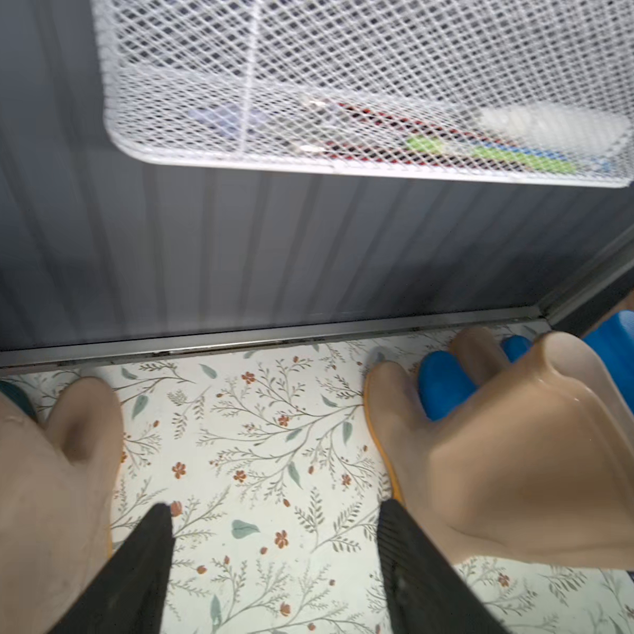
**Identify whether the beige boot near (538, 476) is left or right of the gripper in the image. Reply in plain English.**
The lateral correction needed for the beige boot near (538, 476) is to the right.

**please estimate depth for the beige boot near (538, 476)
(in cm) Reply in plain English.**
The beige boot near (538, 476) is at a depth of 29.5 cm.

